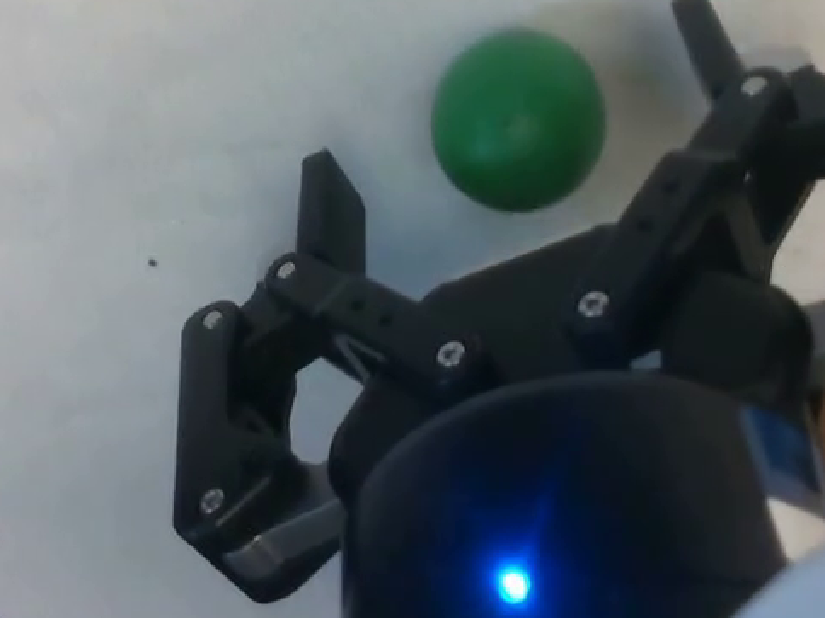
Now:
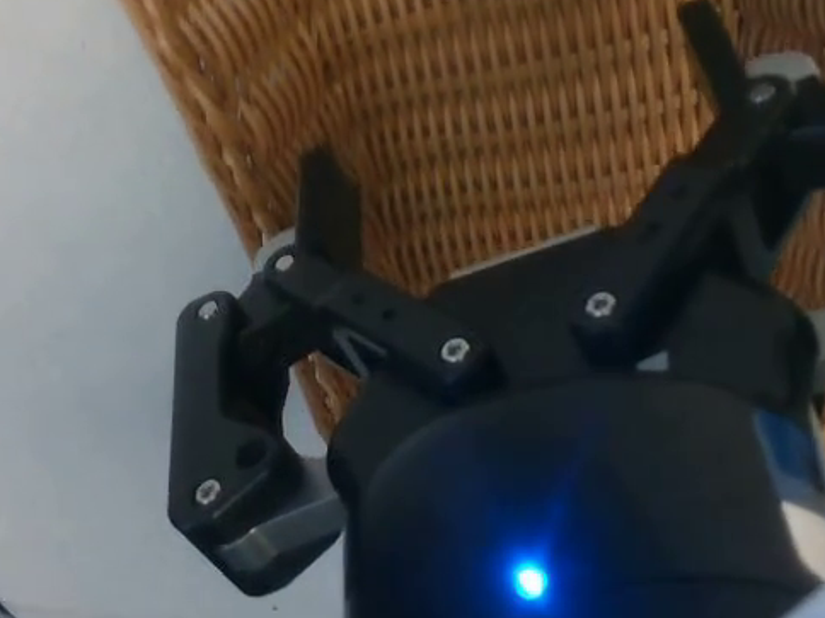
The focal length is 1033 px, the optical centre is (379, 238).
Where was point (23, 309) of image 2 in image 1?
out of view
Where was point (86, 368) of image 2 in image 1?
out of view
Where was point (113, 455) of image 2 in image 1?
out of view
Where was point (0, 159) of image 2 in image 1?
out of view
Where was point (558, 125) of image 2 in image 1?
out of view
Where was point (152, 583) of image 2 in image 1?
out of view
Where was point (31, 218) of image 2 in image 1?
out of view
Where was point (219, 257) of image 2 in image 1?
out of view
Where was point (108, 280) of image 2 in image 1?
out of view
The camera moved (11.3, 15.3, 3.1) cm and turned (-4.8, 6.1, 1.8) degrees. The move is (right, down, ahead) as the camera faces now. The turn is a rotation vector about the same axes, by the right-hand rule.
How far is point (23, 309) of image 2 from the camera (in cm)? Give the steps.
In image 1: out of view, so can't triangulate
Depth by eye ~ 44.4 cm
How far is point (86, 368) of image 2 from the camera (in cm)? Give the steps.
In image 1: out of view, so can't triangulate
Depth by eye ~ 46.6 cm
